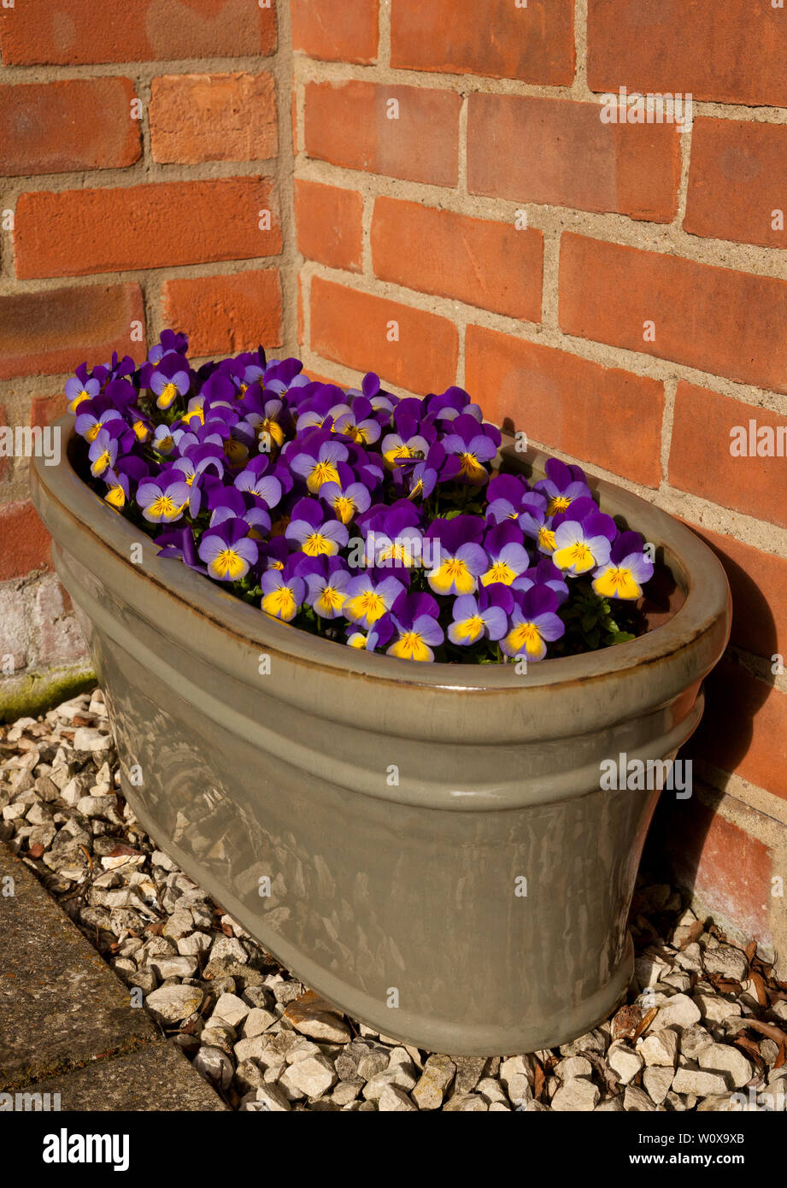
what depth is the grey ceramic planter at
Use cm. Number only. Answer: 102.3
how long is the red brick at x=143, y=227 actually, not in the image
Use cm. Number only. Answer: 20.7
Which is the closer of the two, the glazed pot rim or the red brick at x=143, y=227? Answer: glazed pot rim
